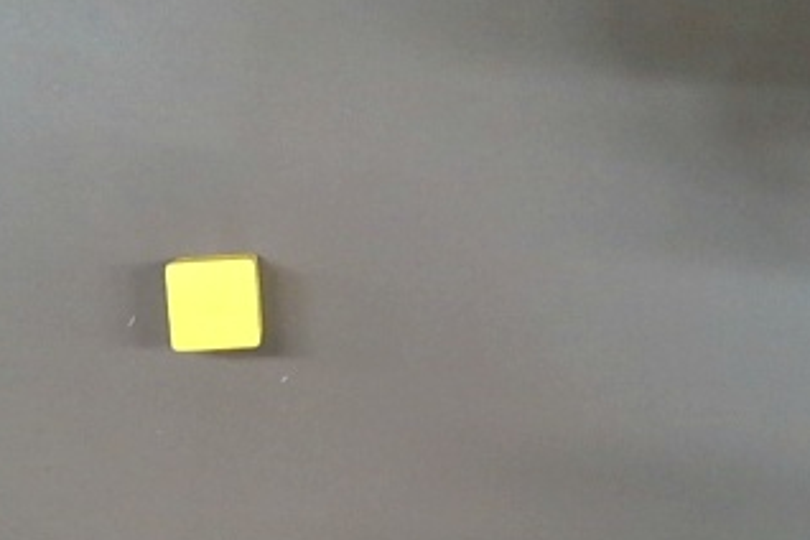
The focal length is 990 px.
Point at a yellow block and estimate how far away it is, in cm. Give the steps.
Position in the image: (215, 294)
Opposite edges: (166, 303), (261, 303)
Size in pixels = 261 - 166 = 95 px
Physical size ≈ 5.2 cm
Distance from the camera = focal length × physical size / size in pixels = 990 × 5.2 / 95 = 54.2 cm
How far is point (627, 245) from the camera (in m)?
0.579
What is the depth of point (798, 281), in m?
0.578
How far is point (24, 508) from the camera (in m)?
0.622
